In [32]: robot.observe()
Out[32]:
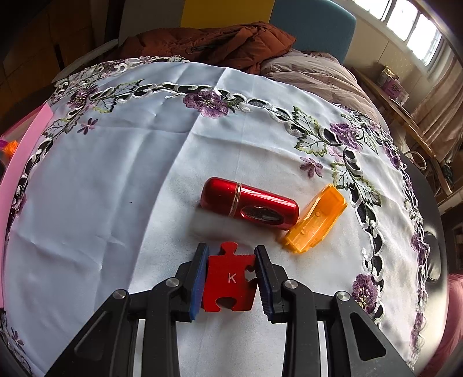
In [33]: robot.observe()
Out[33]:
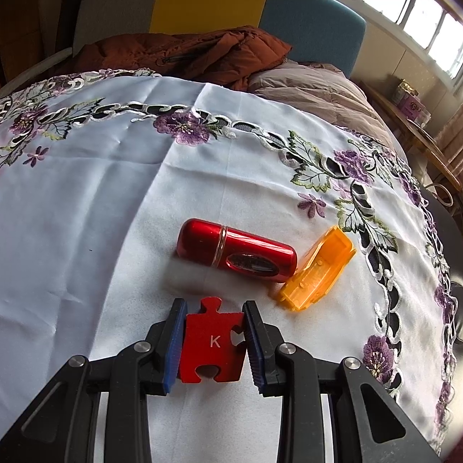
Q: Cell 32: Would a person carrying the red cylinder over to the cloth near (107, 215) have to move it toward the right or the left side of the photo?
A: left
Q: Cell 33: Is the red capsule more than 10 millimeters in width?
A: yes
